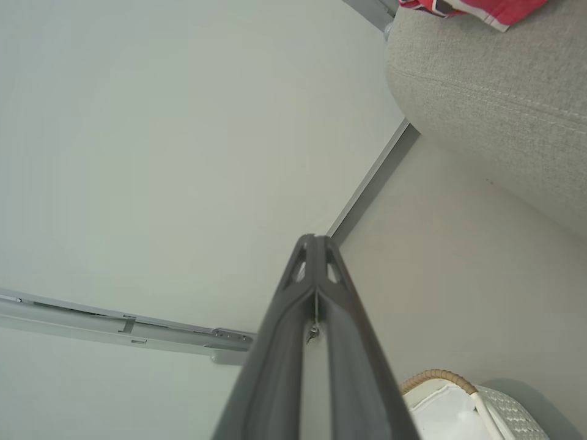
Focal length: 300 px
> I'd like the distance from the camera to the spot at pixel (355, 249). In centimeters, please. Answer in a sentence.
That's 86.9 cm.
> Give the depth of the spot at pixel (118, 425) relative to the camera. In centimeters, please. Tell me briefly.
67.0 cm or so.
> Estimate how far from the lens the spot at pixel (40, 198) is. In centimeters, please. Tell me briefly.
Roughly 67.4 cm.
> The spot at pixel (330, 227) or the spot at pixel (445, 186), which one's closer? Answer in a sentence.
Pretty sure it's the spot at pixel (445, 186).
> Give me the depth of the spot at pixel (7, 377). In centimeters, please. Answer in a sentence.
That's 63.8 cm.
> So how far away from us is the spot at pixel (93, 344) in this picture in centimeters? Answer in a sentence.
Its depth is about 80.7 cm.
